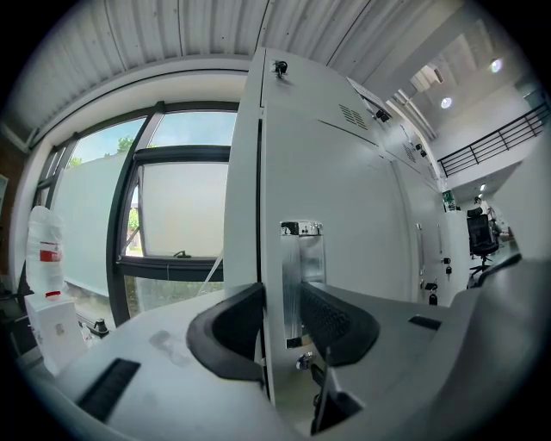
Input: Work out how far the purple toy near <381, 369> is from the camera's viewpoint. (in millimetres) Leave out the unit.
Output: Can't see any purple toy
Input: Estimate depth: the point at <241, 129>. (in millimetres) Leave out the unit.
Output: 137
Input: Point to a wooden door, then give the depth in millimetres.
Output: Wooden door not visible
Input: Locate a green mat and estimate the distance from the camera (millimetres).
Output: Can't see any green mat
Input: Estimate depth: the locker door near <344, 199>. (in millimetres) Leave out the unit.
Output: 142
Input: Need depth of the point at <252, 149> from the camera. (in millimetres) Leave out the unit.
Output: 131
